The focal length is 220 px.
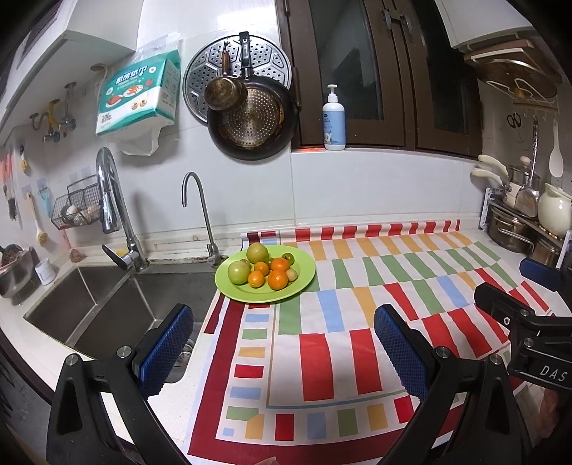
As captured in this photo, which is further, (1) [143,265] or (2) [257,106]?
(1) [143,265]

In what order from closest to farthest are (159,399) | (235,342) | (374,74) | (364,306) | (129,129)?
(159,399) < (235,342) < (364,306) < (129,129) < (374,74)

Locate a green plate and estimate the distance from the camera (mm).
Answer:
(304, 275), 451 mm

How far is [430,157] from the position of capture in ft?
1.698

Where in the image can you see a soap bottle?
(334, 119)

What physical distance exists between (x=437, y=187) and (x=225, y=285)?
673 mm

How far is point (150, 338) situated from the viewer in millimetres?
75

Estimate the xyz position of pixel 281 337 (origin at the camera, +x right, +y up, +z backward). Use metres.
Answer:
(-0.003, -0.148, -0.325)

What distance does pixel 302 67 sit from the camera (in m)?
0.478

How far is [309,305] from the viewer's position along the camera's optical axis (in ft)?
1.269

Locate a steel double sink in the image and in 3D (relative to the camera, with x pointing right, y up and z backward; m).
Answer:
[107, 304], at (-0.477, -0.166, -0.436)

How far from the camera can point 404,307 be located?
13.55 inches

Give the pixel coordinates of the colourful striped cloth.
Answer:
(357, 322)

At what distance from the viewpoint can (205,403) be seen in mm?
220

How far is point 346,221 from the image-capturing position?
0.615m

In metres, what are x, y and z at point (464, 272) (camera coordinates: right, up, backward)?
(0.443, -0.071, -0.398)

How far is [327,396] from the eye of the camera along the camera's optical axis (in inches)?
8.83

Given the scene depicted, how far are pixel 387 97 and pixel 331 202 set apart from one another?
39.1cm

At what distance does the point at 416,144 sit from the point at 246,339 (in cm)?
72.3

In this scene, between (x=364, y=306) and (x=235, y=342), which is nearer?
(x=235, y=342)

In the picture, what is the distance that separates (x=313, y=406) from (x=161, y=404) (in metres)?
0.208
